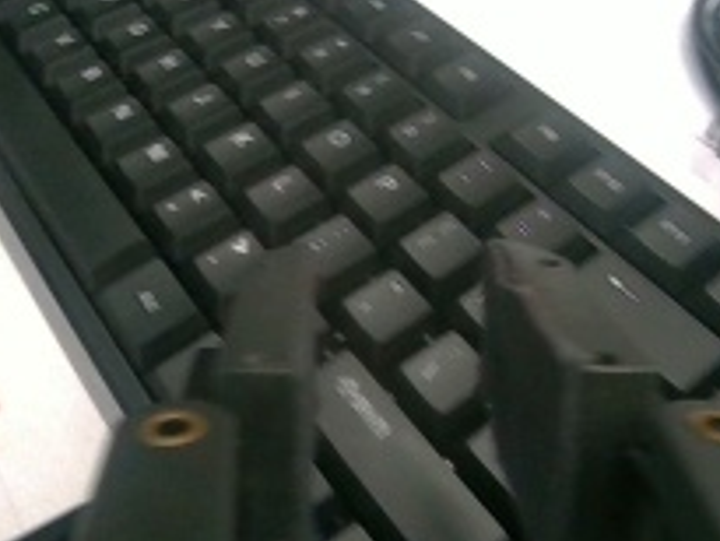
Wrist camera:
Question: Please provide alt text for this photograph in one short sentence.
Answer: Two dark gripper jaws are positioned over a black computer keyboard on a pale surface.

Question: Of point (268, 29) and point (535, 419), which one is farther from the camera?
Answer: point (268, 29)

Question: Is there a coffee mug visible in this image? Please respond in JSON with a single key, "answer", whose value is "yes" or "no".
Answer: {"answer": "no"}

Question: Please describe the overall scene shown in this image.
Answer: A black keyboard with light-coloured key markings lies diagonally across a white or pale surface. Two dark gripper jaws, with brass-coloured circular fittings near their bases, extend into view from the bottom. The image is somewhat blurry, and part of a dark object is visible at the upper right edge.

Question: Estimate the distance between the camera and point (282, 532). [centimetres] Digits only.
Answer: 7.6

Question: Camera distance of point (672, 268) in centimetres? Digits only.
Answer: 16.0

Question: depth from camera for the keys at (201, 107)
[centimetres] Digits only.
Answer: 19.2

